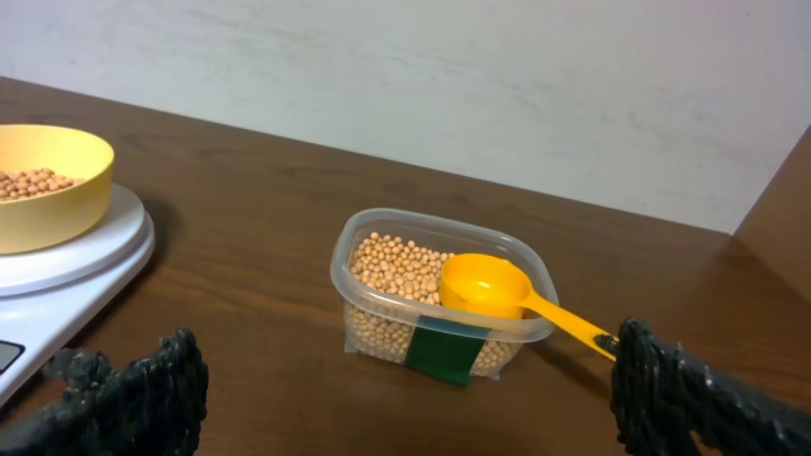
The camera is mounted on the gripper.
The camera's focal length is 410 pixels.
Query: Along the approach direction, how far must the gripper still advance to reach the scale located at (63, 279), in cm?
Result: 15.0 centimeters
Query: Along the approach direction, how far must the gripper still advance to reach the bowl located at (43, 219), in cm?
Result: 15.5 centimeters
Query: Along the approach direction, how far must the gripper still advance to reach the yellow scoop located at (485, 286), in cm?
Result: 18.2 centimeters
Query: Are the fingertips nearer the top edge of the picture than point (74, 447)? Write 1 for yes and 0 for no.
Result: 1
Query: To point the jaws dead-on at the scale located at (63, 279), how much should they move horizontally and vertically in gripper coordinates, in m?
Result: 0.217 meters to the left and 0.068 meters down
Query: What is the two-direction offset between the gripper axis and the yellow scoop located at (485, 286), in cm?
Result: 6.0 centimeters to the right and 9.3 centimeters down
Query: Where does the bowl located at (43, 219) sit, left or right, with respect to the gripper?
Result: left
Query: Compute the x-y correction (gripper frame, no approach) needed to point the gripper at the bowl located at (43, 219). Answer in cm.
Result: 22.1 centimeters to the left and 2.9 centimeters down
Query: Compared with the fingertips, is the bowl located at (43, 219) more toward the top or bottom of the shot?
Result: top
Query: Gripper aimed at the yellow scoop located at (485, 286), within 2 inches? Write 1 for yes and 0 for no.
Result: 0
